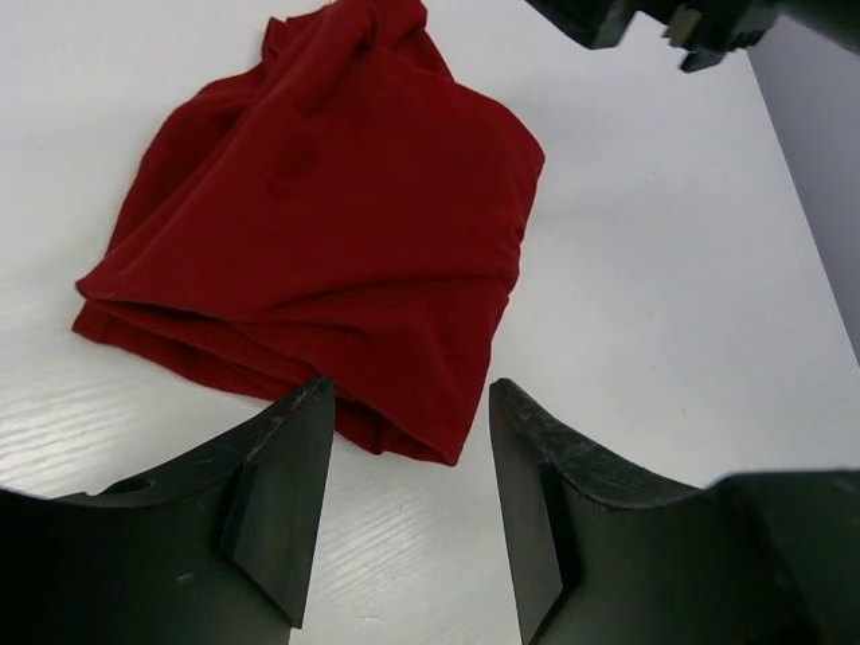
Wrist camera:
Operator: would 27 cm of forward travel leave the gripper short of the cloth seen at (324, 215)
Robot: No.
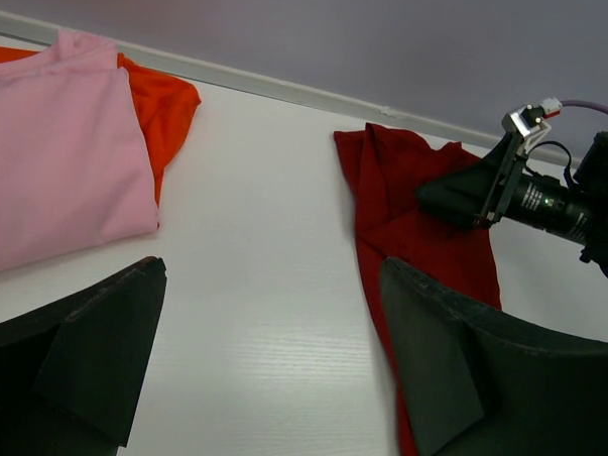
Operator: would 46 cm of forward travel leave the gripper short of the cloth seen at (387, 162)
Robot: No.
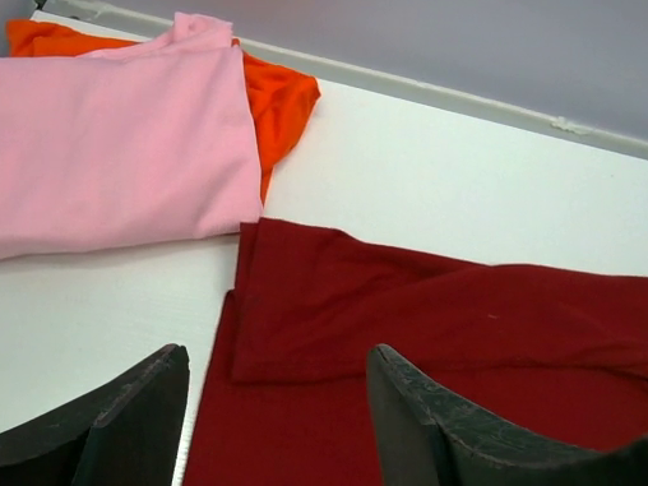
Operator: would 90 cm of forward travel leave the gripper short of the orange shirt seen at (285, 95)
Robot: No.
